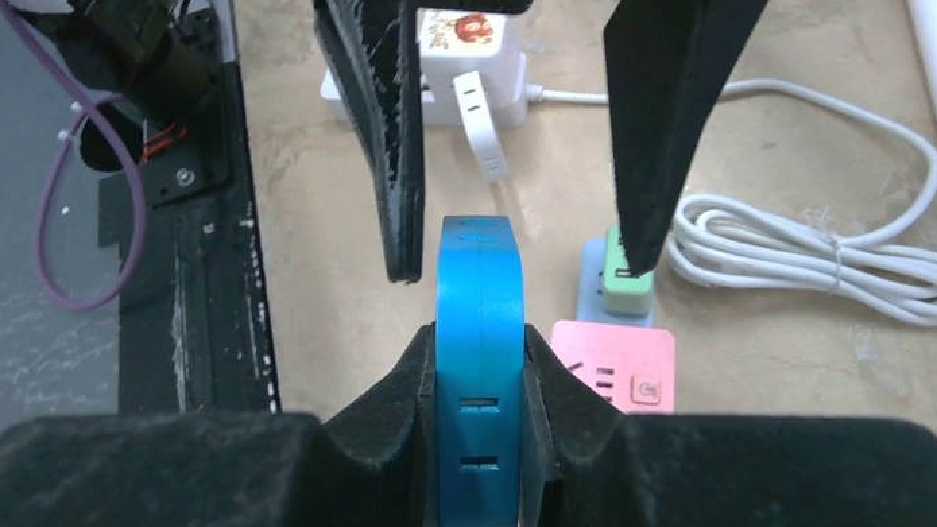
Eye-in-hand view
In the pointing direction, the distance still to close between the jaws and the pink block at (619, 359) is 6.0cm.
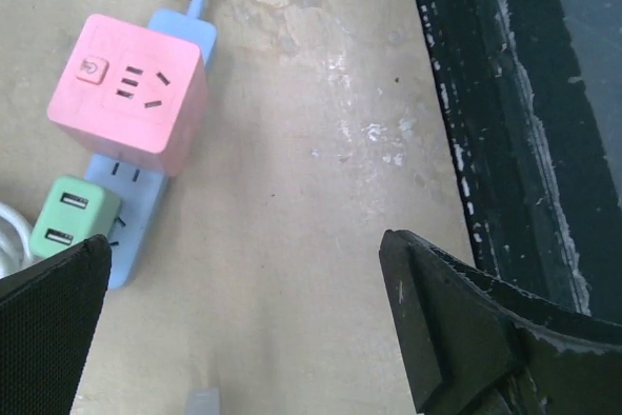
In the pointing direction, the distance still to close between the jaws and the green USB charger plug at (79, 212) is 4.5cm.
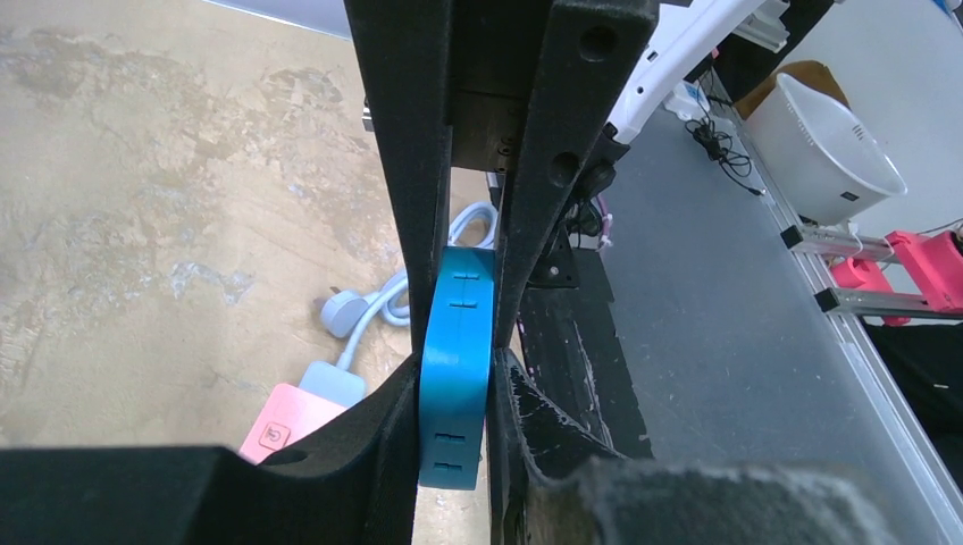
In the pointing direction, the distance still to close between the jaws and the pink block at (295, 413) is 4.2cm.
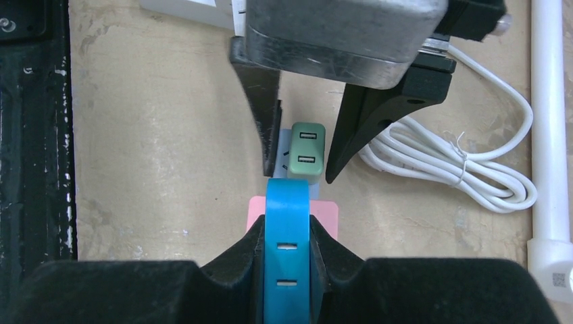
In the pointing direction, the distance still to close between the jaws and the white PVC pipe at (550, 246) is 3.8cm.
